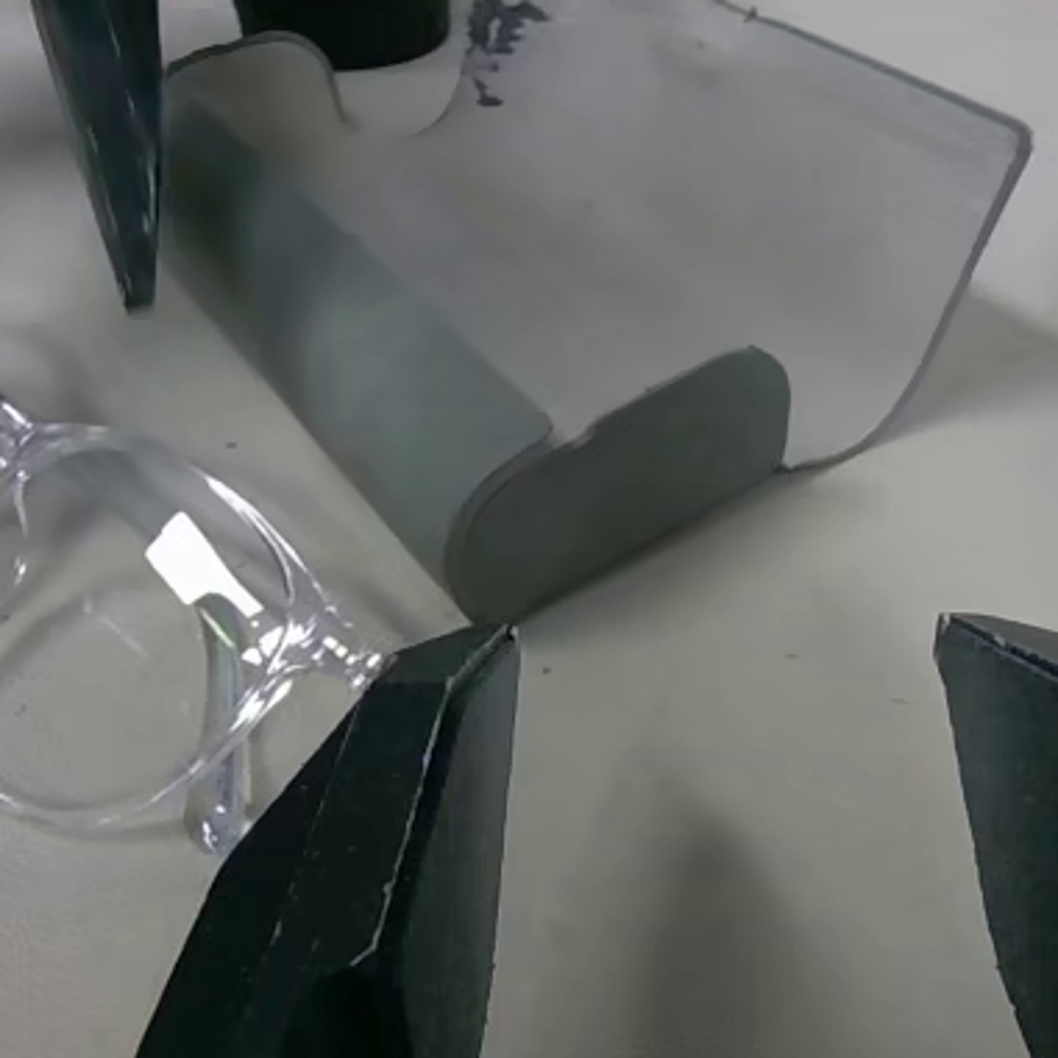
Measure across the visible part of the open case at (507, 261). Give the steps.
True size ≈ 11.0 cm
Edge pixels: (267, 381), (896, 70)
Size in the image = sqrt((896 - 267)^2 + (381 - 70)^2) = 702 px
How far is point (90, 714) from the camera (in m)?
0.138
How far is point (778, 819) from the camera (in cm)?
12.7
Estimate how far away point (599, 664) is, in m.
0.143
